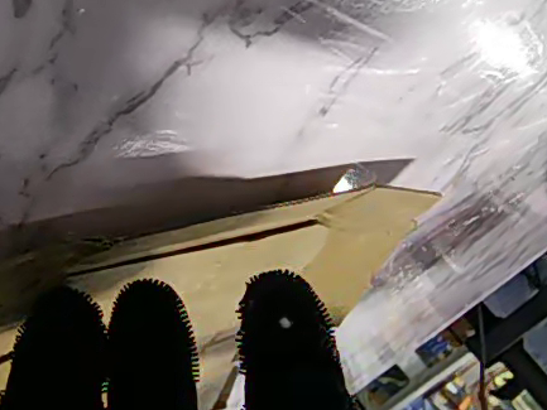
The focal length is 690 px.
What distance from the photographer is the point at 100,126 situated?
4.85 inches

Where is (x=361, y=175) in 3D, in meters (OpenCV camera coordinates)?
(0.028, -0.010, 0.239)

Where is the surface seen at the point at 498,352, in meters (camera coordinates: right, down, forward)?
(0.296, 0.199, 1.000)

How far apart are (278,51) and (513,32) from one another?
10.3 centimetres

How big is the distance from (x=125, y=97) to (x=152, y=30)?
1.5cm

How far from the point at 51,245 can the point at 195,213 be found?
0.048 meters

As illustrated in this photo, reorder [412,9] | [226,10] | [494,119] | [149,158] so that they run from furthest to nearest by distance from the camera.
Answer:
1. [494,119]
2. [412,9]
3. [149,158]
4. [226,10]

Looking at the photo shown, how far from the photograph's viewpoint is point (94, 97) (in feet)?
0.378

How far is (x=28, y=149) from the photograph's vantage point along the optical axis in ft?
0.378

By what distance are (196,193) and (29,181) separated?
0.178 ft

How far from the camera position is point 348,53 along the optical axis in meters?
0.162

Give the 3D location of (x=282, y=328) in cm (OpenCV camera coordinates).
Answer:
(0.1, 2.3, 13.0)

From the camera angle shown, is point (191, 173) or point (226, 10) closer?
point (226, 10)

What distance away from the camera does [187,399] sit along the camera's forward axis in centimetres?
11.9

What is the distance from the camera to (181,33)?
11.7 cm

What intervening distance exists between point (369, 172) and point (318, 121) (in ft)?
0.205

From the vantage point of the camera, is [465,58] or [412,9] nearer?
[412,9]

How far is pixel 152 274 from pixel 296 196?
59 mm

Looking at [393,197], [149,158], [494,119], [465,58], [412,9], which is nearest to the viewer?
[149,158]

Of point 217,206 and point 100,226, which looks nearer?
point 100,226

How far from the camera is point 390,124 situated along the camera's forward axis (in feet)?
0.705

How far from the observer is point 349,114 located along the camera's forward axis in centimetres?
18.9

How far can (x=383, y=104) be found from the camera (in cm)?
19.9
